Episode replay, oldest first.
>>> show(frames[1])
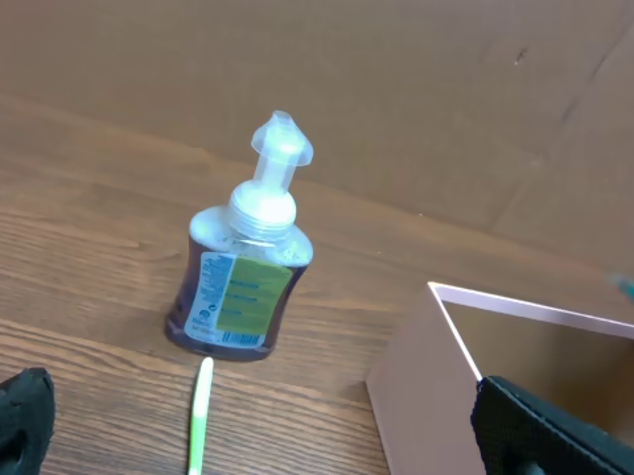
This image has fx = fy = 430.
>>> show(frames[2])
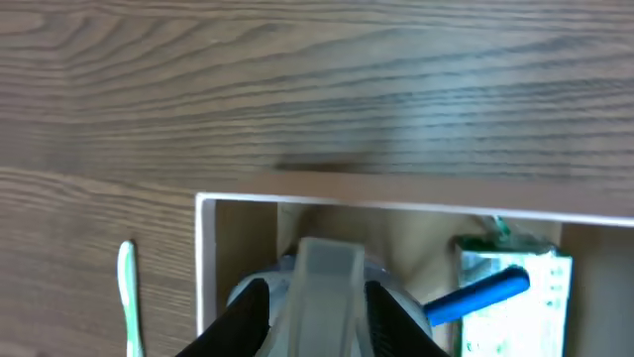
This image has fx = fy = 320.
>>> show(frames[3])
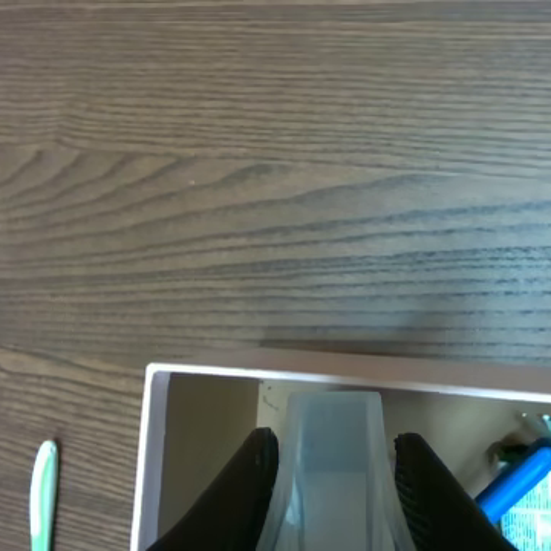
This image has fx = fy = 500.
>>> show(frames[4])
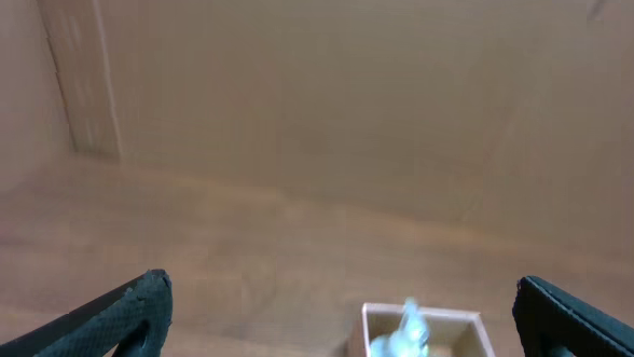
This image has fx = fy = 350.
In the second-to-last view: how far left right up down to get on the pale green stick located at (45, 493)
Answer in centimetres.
left: 16.5 cm, down: 15.6 cm

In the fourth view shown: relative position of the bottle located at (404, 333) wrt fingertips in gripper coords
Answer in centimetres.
right: 7.3 cm, down: 31.2 cm, forward: 22.9 cm

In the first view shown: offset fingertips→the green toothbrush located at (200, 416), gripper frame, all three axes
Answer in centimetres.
left: 4.0 cm, down: 13.8 cm, forward: 11.4 cm

